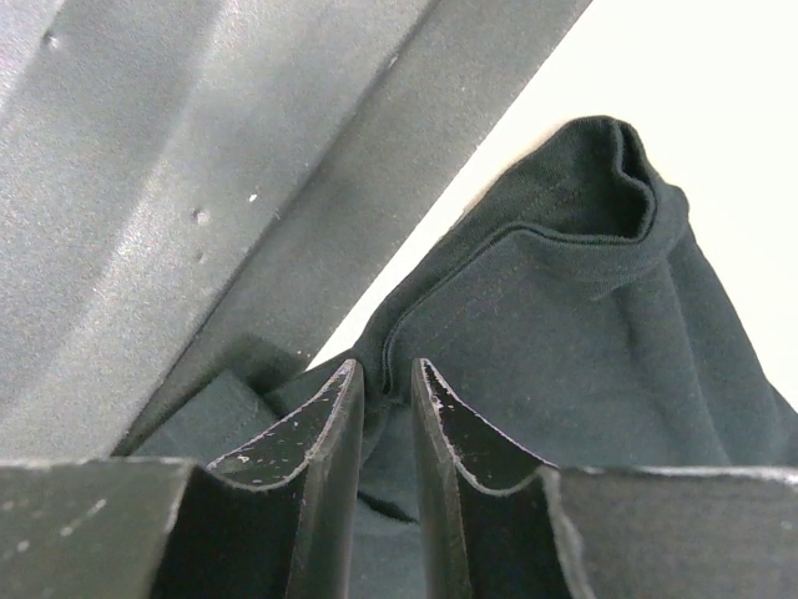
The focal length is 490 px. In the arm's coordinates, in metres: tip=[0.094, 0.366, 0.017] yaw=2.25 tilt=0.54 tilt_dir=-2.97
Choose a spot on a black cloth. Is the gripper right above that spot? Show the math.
Black cloth: at (571, 308)
Spot straight below the gripper: (382, 361)
Gap right in the picture ≈ 0.065 m
Gap up in the picture ≈ 0.012 m
Picture right, in the arm's axes = (cos(yaw), sin(yaw)) = (cos(2.25), sin(2.25)) = (-0.628, 0.778)
Picture up, in the arm's axes = (-sin(yaw), cos(yaw)) = (-0.778, -0.628)
Move = gap right × picture right + gap up × picture up = 0.065 × (-0.628, 0.778) + 0.012 × (-0.778, -0.628) = (-0.050, 0.043) m
Goal = tip + move = (0.094, 0.366) + (-0.050, 0.043) = (0.044, 0.409) m
Length of the move = √((-0.050)² + 0.043²) = 0.066 m
Lined up (within 0.02 m)? 0.066 ≥ 0.02, so no
